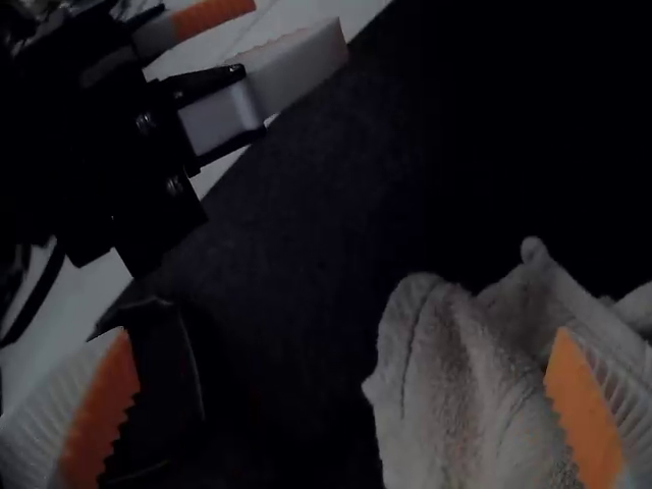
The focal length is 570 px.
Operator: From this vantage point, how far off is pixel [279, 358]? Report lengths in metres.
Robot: About 0.30m from the camera.
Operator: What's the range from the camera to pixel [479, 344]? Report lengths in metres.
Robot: About 0.17m from the camera.
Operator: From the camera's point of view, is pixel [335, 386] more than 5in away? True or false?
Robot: true
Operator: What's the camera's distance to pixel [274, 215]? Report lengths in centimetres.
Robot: It's 35cm away.
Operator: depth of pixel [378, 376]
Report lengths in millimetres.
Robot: That's 194mm.
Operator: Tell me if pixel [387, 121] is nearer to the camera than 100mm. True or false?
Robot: false
